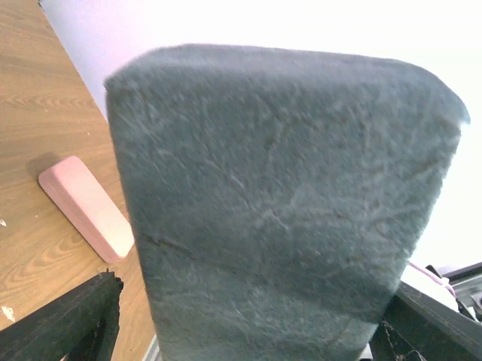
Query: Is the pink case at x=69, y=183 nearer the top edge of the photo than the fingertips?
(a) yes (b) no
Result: a
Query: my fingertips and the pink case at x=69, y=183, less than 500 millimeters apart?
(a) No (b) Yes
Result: b
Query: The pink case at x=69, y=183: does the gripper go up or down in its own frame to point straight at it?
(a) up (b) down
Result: b
